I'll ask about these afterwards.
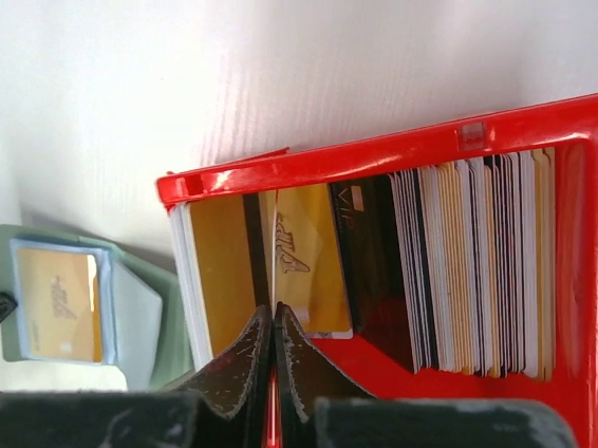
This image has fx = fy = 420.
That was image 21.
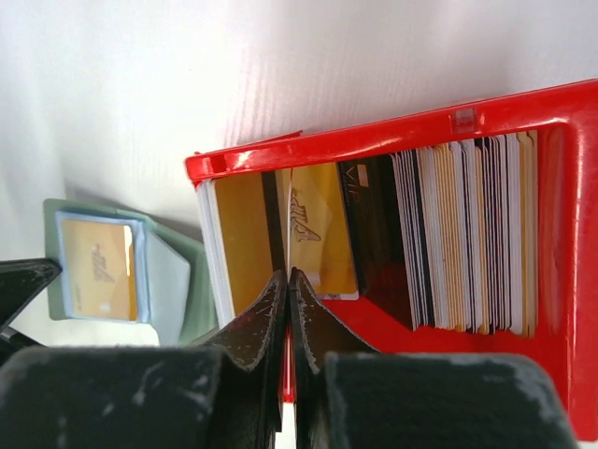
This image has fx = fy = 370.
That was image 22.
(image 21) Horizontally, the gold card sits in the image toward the left.
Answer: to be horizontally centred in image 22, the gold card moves right.
